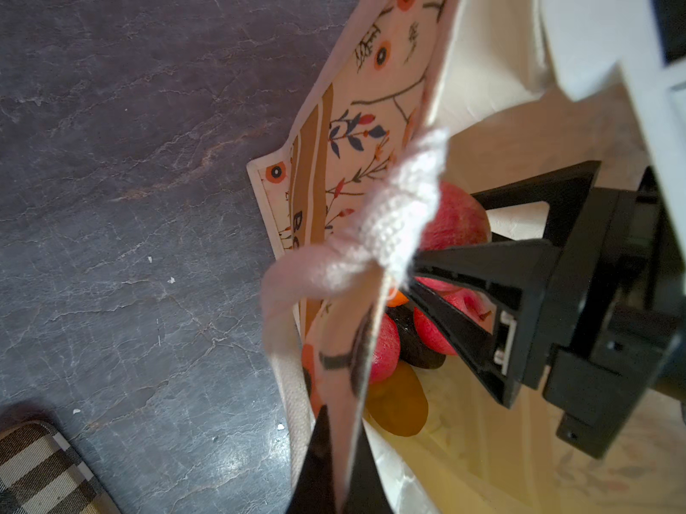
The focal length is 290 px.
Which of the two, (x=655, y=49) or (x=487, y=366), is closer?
(x=655, y=49)

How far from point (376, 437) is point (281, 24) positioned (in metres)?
0.41

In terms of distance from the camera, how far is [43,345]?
10.32 inches

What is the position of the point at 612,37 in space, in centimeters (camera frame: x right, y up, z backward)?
(6.2, 4.7, -6.8)

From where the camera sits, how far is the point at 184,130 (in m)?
0.31

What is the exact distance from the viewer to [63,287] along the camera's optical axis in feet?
0.89

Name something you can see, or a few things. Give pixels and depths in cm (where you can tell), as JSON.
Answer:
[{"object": "knotted white handle", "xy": [401, 208]}, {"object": "red apple", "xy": [459, 213], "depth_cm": 14.7}]

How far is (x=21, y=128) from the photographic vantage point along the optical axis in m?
0.27

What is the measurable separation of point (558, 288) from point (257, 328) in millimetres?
277

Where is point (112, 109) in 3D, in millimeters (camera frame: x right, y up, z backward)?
(-241, 144, -295)

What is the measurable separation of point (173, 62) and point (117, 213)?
0.550 ft

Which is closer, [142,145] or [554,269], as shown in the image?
[554,269]

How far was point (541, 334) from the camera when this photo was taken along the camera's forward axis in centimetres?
9.2

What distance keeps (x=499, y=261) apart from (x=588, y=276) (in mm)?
25

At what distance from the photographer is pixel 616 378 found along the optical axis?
0.266 feet

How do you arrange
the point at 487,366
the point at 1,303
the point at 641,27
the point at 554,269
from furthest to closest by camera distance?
1. the point at 1,303
2. the point at 487,366
3. the point at 554,269
4. the point at 641,27

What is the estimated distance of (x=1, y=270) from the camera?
260 millimetres

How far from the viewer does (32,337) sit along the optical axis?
26.1 centimetres
